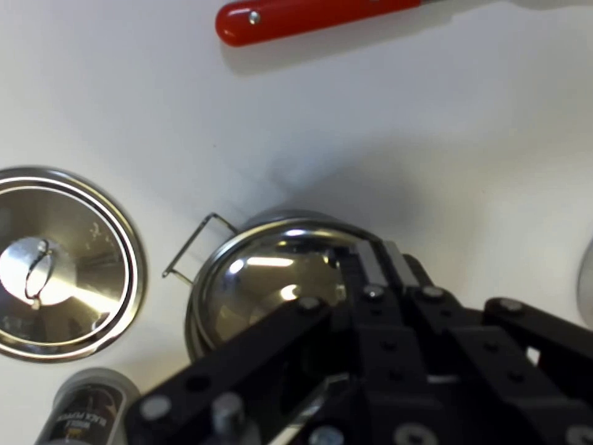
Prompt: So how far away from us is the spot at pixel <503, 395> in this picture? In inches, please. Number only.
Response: 3.3

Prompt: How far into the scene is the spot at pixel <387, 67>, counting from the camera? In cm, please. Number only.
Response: 20.5

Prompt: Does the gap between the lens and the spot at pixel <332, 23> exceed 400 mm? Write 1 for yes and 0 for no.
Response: 0

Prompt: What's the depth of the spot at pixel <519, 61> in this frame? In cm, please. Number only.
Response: 20.8

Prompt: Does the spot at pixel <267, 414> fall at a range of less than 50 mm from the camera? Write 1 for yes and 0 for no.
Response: 0

